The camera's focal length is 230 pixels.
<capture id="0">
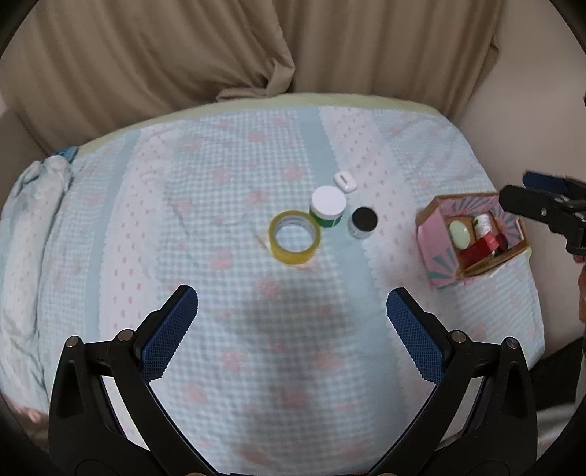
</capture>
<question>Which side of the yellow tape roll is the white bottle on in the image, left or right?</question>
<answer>right</answer>
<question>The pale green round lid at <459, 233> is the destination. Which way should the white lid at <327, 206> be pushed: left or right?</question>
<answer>right</answer>
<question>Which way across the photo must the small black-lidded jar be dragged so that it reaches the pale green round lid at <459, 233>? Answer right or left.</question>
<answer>right</answer>
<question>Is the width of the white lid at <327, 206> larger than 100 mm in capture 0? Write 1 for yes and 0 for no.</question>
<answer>0</answer>
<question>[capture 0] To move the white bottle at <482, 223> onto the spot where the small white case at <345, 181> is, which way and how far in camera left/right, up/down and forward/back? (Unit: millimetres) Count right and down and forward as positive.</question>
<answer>[-370, -104, 94]</answer>
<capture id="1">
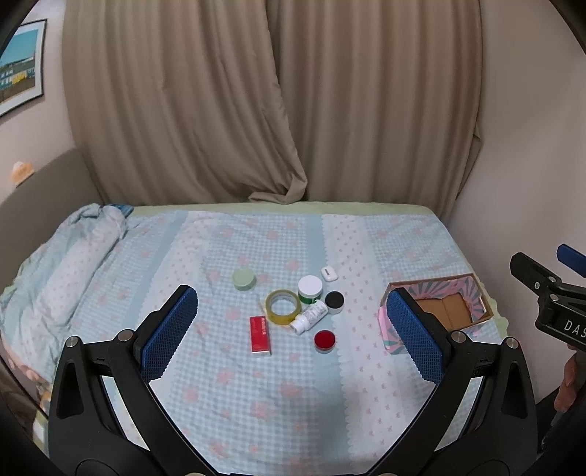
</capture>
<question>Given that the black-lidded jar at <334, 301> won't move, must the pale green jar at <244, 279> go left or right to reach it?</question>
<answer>right</answer>
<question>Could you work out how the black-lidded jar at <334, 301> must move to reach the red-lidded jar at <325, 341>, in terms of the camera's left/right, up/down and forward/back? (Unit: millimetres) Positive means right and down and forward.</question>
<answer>[-39, 79, -106]</answer>
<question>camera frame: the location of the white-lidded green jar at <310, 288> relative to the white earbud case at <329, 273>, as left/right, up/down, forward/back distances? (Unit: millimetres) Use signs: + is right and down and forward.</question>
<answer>[-74, 24, -114]</answer>
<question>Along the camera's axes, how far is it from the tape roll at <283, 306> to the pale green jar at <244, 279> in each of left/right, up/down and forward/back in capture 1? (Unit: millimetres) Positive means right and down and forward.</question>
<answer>[-132, -73, 56]</answer>
